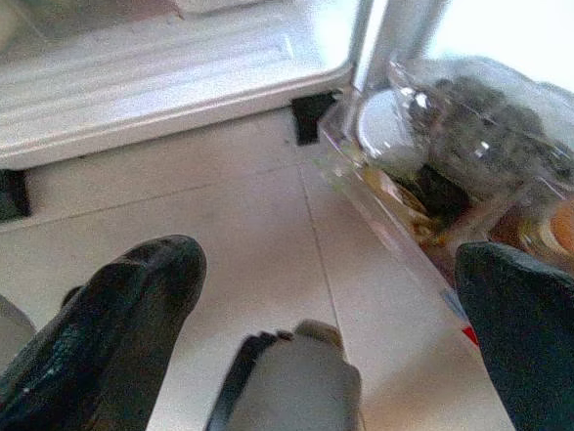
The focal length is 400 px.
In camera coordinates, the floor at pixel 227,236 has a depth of 57 cm.
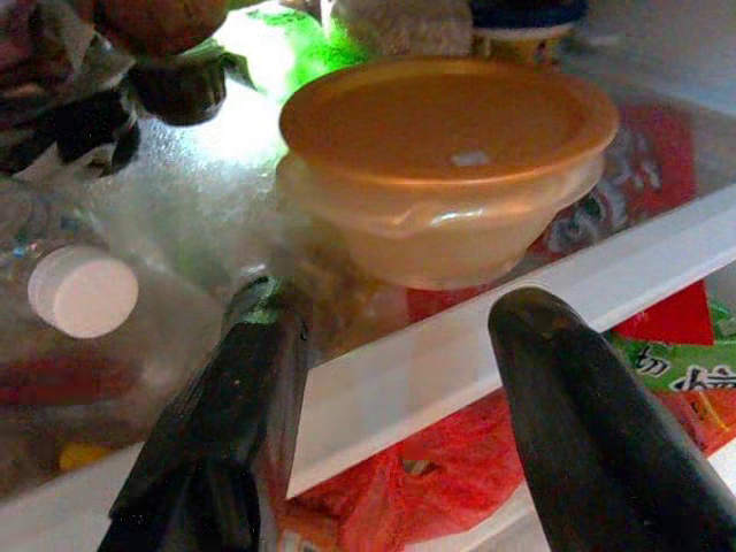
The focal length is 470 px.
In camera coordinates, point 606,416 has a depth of 6 cm.
